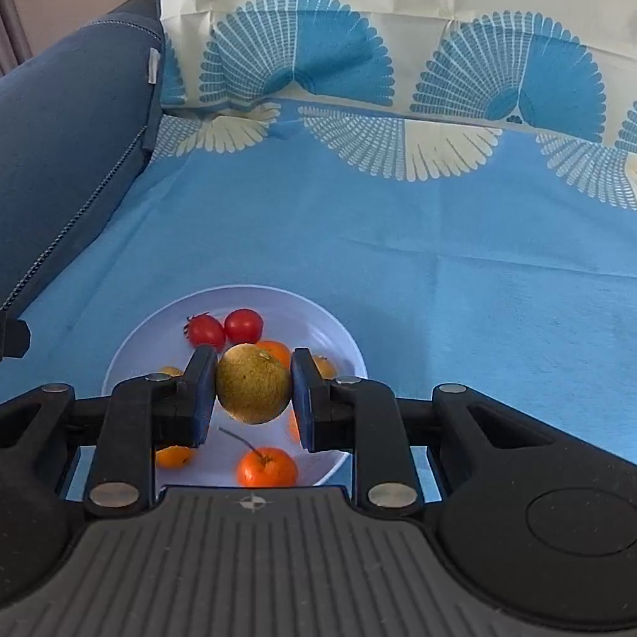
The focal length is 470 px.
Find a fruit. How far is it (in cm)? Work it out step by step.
Pixel: (251, 381)
Edge pixels: (227, 411), (274, 358)
Size in pixels = sqrt((274 - 227)**2 + (411 - 358)**2) = 71 px
Physical size ~ 1.9 cm
Distance = focal length * physical size / size in pixels = 470 * 1.9 / 71 = 12.6 cm
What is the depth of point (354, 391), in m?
0.10
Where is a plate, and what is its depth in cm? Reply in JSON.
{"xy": [292, 321], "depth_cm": 38.2}
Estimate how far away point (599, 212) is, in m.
0.43
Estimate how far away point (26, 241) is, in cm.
42.3
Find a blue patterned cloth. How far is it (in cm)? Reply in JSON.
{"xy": [580, 281], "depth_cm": 37.2}
